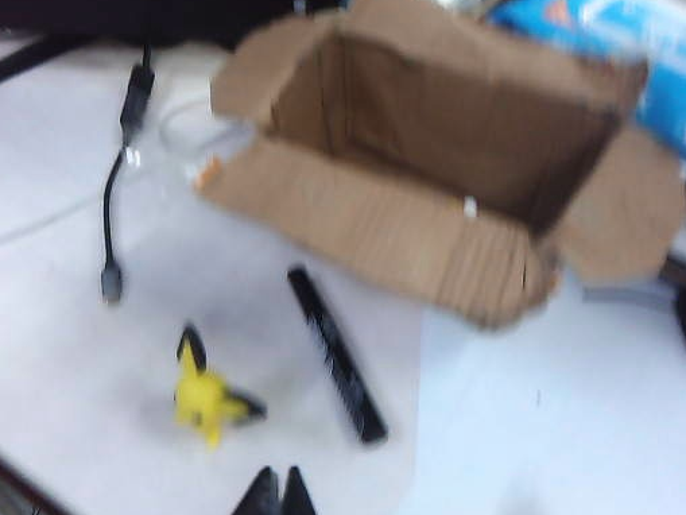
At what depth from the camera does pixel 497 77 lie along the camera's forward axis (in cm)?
38.4

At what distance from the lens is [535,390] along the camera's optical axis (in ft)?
1.384

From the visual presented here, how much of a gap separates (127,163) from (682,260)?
1.471 ft

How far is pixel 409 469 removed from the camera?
374mm

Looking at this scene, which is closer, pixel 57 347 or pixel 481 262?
pixel 481 262

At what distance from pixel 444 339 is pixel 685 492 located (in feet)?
0.569

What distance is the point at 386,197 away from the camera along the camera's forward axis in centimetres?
34.5

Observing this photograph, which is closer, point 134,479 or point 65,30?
point 134,479

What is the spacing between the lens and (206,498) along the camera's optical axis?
13.71 inches

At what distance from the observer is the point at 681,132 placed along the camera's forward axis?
1.328ft

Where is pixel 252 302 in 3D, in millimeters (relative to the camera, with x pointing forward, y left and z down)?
(440, 65, 32)

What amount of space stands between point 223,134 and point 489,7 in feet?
0.872

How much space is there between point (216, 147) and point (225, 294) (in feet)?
0.546

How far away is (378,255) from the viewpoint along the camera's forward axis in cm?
33.4

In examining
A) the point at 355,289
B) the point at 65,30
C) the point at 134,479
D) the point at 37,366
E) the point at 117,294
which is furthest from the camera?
the point at 65,30

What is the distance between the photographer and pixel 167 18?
54.2cm

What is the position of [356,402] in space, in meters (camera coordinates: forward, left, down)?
(0.382, -0.008, 0.089)

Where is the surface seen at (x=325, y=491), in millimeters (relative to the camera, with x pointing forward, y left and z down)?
(359, 10, 135)

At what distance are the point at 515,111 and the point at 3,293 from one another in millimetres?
363

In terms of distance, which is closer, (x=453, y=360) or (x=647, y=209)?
(x=647, y=209)

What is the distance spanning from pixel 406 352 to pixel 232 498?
5.86 inches

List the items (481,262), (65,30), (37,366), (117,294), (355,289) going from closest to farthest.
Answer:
(481,262), (37,366), (117,294), (355,289), (65,30)

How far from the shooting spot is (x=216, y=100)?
396mm
